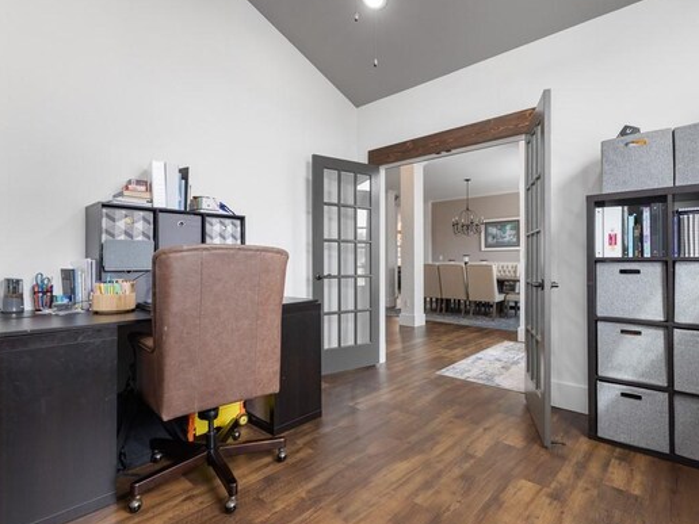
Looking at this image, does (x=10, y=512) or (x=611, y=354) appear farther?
(x=611, y=354)

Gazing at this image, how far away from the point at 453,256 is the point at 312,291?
21.9ft

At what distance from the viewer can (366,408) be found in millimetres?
2615

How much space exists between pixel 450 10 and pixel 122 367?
125 inches

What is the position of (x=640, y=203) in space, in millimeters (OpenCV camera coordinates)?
(1668, -332, 2164)

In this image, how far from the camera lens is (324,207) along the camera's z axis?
11.5ft

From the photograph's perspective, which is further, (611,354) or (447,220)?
(447,220)

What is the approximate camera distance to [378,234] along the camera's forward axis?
3.78 meters

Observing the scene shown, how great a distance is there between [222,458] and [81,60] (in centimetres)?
233

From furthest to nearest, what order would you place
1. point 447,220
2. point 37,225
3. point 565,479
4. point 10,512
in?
1. point 447,220
2. point 37,225
3. point 565,479
4. point 10,512

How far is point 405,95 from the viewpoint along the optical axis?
3.63 meters

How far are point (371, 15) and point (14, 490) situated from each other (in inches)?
132

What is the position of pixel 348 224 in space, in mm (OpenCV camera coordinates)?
(-2, -365, 3702)

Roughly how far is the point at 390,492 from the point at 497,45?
3070 millimetres

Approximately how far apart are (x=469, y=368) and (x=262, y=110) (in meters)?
2.95

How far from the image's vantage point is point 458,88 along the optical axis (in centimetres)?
324

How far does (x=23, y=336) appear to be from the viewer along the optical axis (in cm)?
140

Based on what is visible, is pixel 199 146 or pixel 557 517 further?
pixel 199 146

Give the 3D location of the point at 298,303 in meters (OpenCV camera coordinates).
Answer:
(-0.31, 0.26, 2.38)

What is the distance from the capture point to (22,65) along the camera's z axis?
2033 mm

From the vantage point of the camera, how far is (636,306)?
79.8 inches

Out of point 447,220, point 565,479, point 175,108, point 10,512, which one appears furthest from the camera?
point 447,220

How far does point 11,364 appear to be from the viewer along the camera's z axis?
138cm
